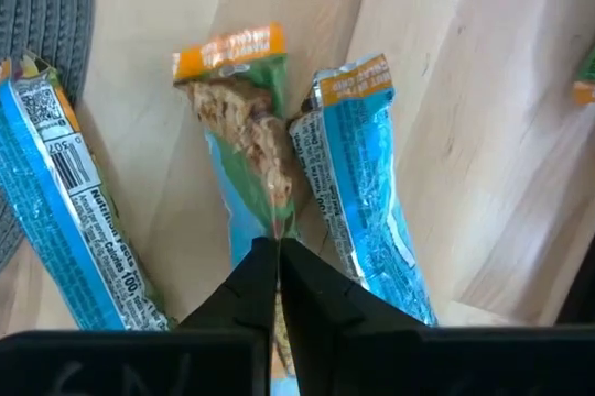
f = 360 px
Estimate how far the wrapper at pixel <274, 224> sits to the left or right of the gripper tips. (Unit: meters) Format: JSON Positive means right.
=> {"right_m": -0.003}
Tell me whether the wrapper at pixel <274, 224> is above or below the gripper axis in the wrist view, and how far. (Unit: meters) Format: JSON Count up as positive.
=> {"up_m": 0.008}
